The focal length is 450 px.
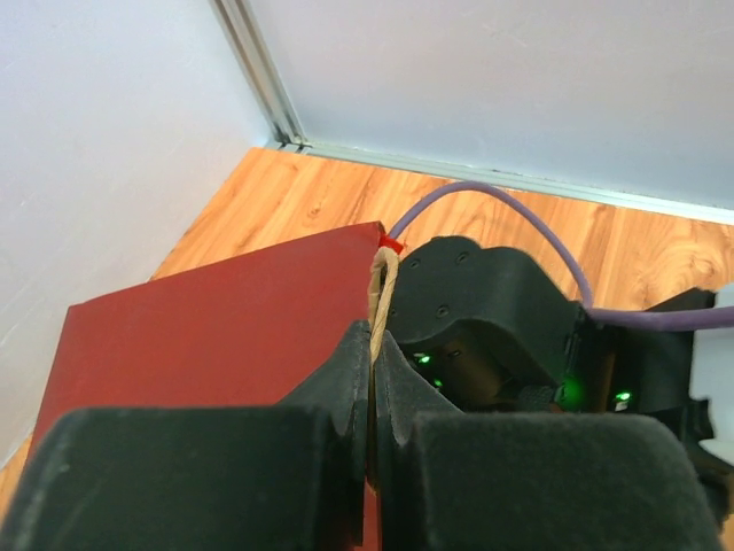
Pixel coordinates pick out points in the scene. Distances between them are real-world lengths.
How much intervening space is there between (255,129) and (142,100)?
173 millimetres

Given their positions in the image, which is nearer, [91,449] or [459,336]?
[91,449]

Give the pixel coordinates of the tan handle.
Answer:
(382,287)

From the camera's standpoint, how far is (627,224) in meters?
0.427

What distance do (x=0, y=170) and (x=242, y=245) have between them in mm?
224

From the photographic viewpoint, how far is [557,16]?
15.31 inches

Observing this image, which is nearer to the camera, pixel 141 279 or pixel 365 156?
pixel 141 279

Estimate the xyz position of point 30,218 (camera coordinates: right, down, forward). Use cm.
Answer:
(-30.8, -5.5, 39.6)

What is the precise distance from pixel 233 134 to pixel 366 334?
0.529 metres

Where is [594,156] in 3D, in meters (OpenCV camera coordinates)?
(0.242, -0.135, 0.489)

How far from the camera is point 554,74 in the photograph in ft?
1.417

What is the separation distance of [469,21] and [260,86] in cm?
28.8

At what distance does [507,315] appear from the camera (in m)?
0.159

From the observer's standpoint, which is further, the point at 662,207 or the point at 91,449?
the point at 662,207

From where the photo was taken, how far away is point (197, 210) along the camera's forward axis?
1.845 ft

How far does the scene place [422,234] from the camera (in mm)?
473

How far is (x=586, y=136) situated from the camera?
0.472 metres

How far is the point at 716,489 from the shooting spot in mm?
155
